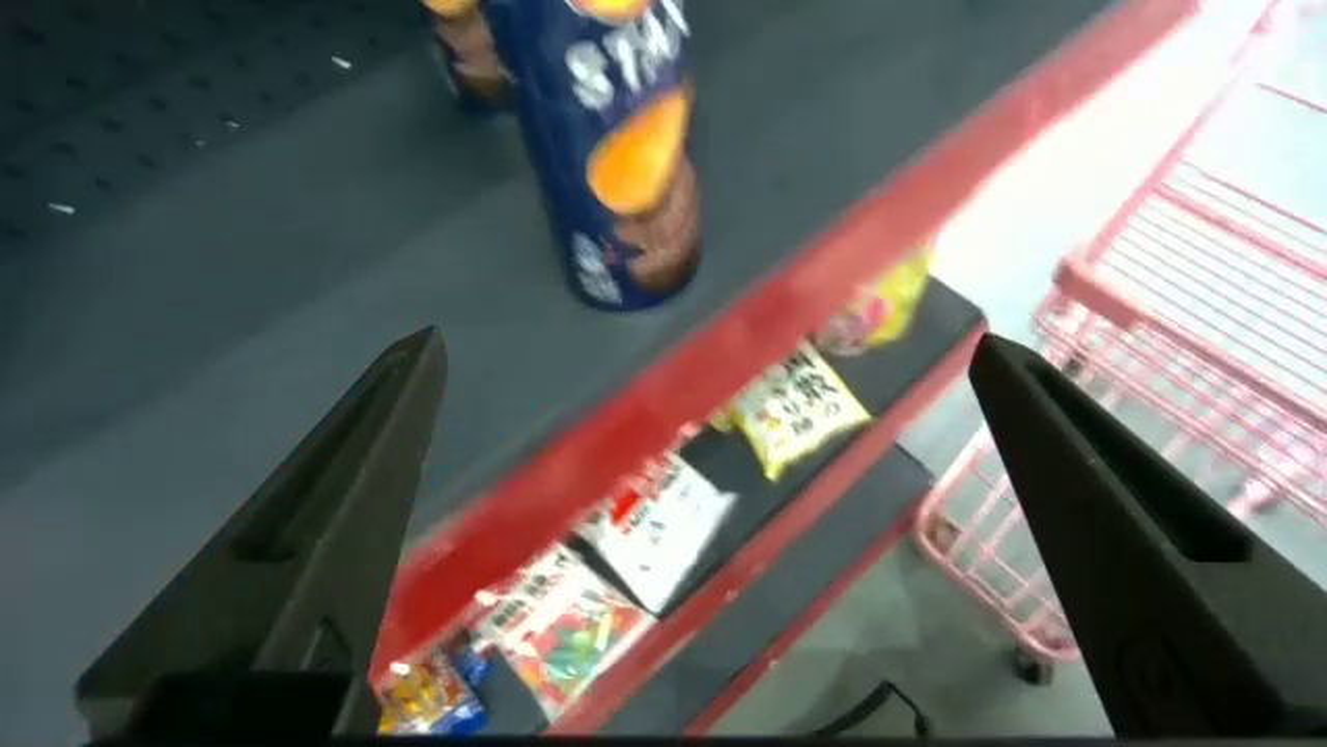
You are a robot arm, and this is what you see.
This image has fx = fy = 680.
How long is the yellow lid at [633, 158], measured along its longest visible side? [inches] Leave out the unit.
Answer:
1.7
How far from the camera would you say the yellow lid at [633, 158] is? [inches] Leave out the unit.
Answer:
9.0
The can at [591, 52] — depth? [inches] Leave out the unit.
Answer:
7.6
